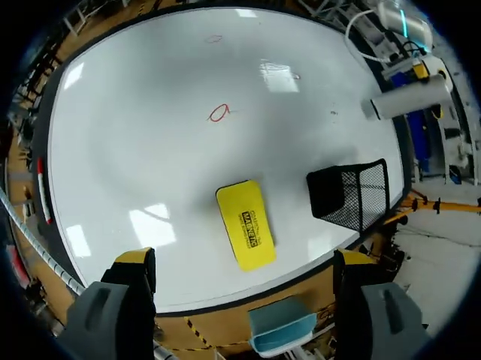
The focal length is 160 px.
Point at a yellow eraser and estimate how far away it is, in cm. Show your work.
Position in the image: (241, 204)
Opposite edges: (227, 231), (267, 220)
Apparent size = sqrt((267 - 227)**2 + (231 - 220)**2) = 41 px
Real size ~ 4.8 cm
Depth = focal length * real size / apparent size = 160 * 4.8 / 41 = 18.7 cm
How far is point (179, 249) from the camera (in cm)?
18.3
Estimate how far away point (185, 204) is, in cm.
18.5
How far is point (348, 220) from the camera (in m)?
0.16
